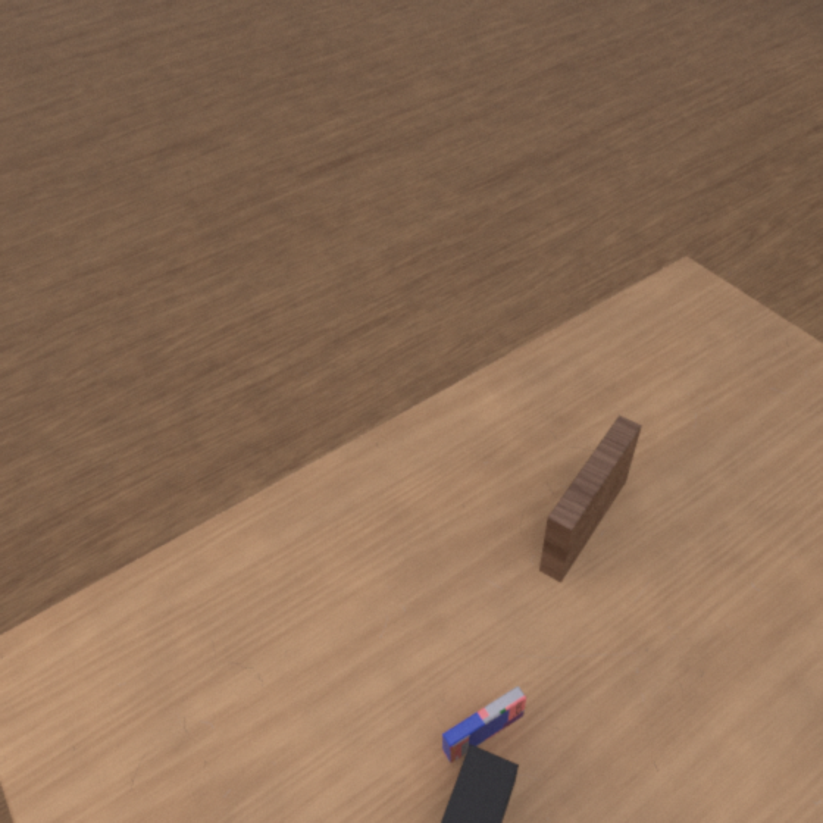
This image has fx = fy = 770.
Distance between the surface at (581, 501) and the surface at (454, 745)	6.9in
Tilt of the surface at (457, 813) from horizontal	0°
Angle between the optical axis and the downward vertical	41°
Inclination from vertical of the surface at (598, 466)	90°
